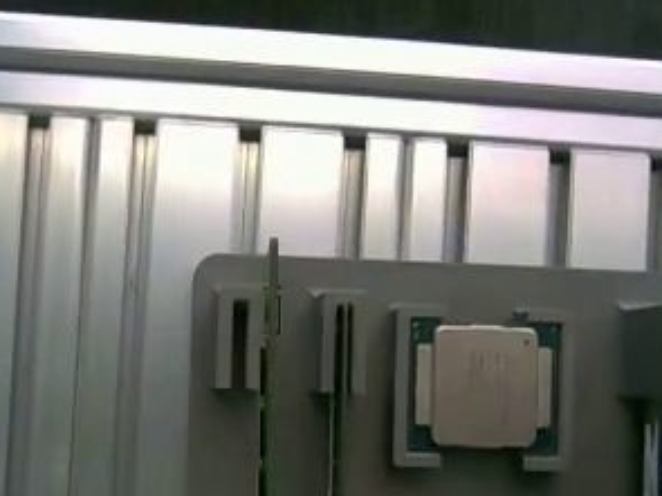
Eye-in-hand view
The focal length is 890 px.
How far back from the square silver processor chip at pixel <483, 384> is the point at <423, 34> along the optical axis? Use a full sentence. In this image, the point at <423, 34> is behind the square silver processor chip at pixel <483, 384> by roughly 939 millimetres.
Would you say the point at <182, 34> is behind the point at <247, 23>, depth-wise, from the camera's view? Nope
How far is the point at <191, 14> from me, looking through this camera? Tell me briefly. The depth of the point at <191, 14> is 1206 millimetres.
